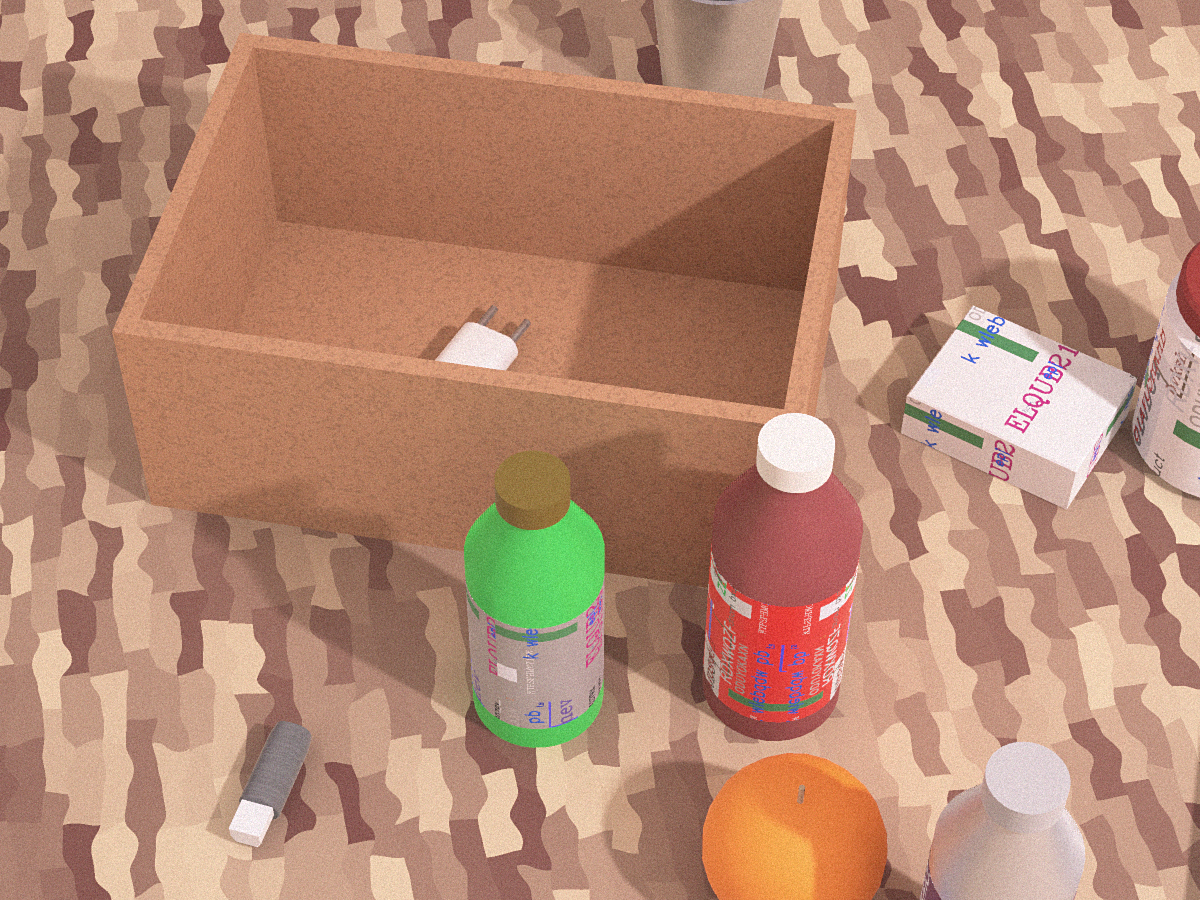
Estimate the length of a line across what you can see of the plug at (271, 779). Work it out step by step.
True size ≈ 5.7 cm
Edge pixels: (243, 842), (296, 724)
Apparent size = √((296 − 243)² + (842 − 724)²) = 129 px
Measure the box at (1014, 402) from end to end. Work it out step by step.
True size ≈ 9.1 cm
Edge pixels: (930, 364), (1106, 445)
Apparent size = √((1106 − 930)² + (445 − 364)²) = 194 px
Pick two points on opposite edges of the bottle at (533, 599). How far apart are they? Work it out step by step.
True size ≈ 5.6 cm
Edge pixels: (467, 599), (603, 599)
Apparent size = 603 − 467 = 136 px
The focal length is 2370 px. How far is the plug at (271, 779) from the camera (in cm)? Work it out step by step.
Depth = focal length × true size / apparent size = 2370 × 5.7 / 129 = 104.7 cm
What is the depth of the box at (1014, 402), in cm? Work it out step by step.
Depth = focal length × true size / apparent size = 2370 × 9.1 / 194 = 111.2 cm
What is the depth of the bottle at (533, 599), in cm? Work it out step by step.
Depth = focal length × true size / apparent size = 2370 × 5.6 / 136 = 97.6 cm
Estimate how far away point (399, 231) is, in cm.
122.0
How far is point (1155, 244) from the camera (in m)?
1.226
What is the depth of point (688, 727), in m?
1.036
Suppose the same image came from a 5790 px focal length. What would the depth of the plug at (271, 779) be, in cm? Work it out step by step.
Depth = focal length × true size / apparent size = 5790 × 5.7 / 129 = 255.8 cm
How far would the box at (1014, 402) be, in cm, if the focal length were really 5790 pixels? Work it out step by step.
Depth = focal length × true size / apparent size = 5790 × 9.1 / 194 = 271.6 cm
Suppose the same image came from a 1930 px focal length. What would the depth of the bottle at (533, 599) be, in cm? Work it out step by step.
Depth = focal length × true size / apparent size = 1930 × 5.6 / 136 = 79.5 cm
